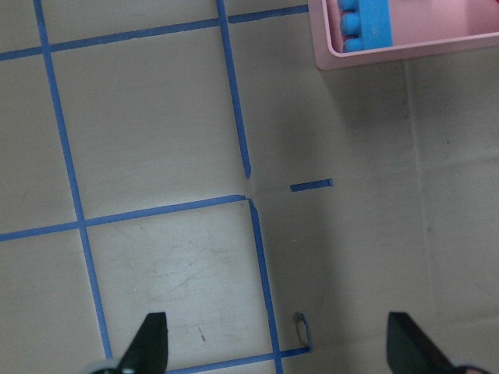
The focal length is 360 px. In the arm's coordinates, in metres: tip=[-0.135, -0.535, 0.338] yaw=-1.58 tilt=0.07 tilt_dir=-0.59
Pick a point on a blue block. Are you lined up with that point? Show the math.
Blue block: pixel (366, 20)
Going straight down, the gripper lands at: (253, 216)
Offset right in the picture ≈ 0.149 m
Offset up in the picture ≈ 0.250 m
Picture right, in the arm's axes = (cos(yaw), sin(yaw)) = (cos(-1.58), sin(-1.58)) = (-0.009, -1.000)
Picture up, in the arm's axes = (-sin(yaw), cos(yaw)) = (1.000, -0.009)
Move = offset right × picture right + offset up × picture up = 0.149 × (-0.009, -1.000) + 0.250 × (1.000, -0.009) = (0.249, -0.151) m
New position = tip + move = (-0.135, -0.535) + (0.249, -0.151) = (0.114, -0.686) m
Distance to move = √(0.249² + (-0.151)²) = 0.291 m
Lined up (within 0.02 m)? 0.291 ≥ 0.02, so no
